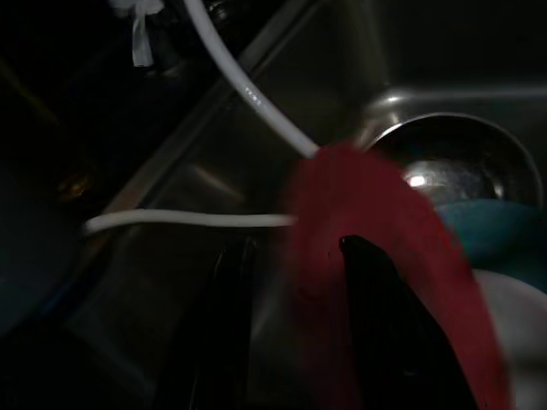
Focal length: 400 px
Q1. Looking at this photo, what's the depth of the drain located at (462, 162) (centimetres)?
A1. 38.3 cm

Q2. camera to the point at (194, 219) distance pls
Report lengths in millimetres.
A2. 300 mm

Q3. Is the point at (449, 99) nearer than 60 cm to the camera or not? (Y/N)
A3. Y

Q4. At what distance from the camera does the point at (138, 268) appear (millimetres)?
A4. 299 mm

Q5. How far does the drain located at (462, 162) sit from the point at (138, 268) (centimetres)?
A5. 30.9 cm

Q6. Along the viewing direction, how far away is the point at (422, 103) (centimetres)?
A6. 48.8 cm

